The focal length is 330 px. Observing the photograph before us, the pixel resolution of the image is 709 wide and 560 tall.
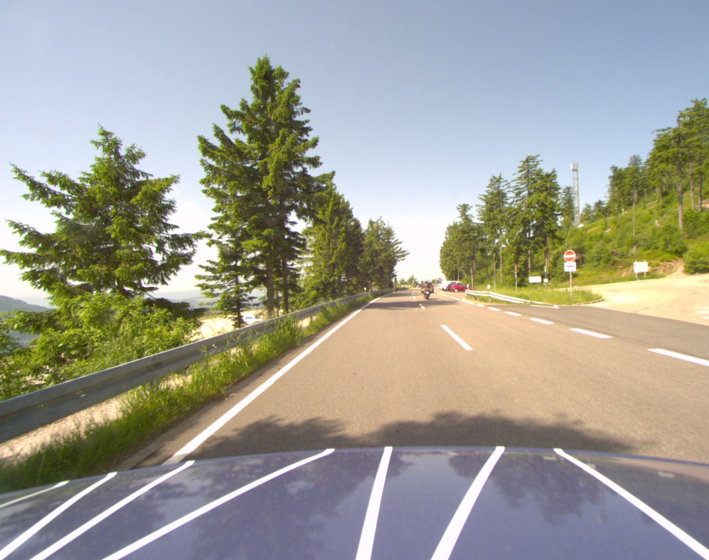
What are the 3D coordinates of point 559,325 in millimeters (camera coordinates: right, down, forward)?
(6966, 1534, 10462)

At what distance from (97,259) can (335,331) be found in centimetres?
693

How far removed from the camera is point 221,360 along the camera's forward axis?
5648 mm

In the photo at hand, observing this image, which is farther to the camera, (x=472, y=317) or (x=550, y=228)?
(x=550, y=228)

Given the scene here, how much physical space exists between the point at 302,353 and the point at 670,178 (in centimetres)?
6041

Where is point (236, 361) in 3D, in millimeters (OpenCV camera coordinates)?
(-2066, 1464, 6197)

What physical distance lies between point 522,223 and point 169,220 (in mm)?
48754

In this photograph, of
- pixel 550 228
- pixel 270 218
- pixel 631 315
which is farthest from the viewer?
pixel 550 228

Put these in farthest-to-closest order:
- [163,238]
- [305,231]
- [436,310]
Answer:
[305,231]
[436,310]
[163,238]

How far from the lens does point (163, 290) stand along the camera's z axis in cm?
978

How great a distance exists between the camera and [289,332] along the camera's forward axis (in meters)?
9.00

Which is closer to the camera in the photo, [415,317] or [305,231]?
[415,317]

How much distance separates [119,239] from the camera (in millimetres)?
8817

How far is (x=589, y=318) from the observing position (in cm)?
1174

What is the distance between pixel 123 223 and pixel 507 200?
64.4 m

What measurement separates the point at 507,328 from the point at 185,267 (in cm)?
1030

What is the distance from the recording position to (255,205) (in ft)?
59.7

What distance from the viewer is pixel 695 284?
2580cm

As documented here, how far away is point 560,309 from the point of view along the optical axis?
50.7ft

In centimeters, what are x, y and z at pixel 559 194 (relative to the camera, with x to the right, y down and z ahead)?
(3826, -1597, 5778)

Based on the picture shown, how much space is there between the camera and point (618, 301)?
61.3ft

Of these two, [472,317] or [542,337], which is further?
[472,317]

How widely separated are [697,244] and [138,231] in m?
54.3
